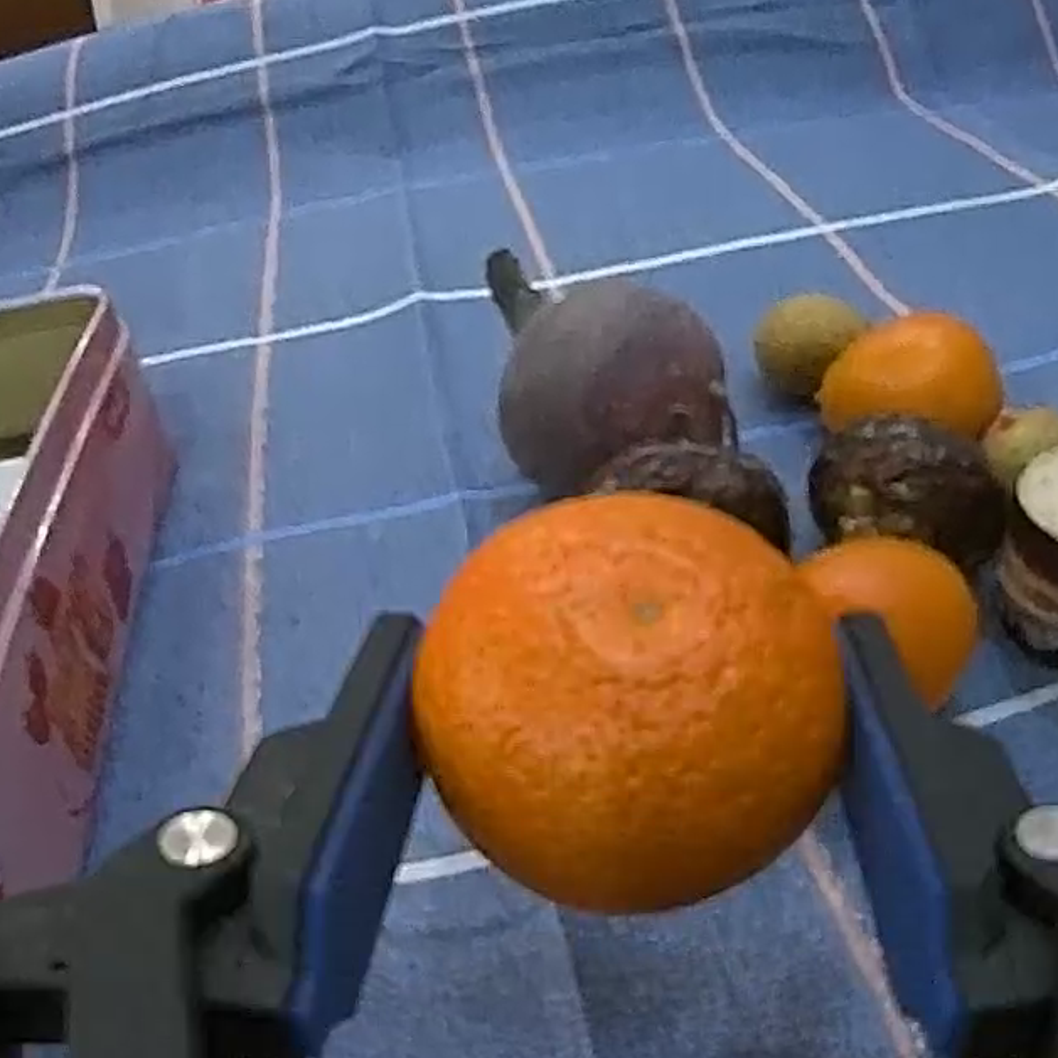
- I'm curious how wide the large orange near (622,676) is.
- 4 centimetres
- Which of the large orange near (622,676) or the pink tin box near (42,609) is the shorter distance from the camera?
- The large orange
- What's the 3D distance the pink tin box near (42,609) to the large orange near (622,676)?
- 13 centimetres
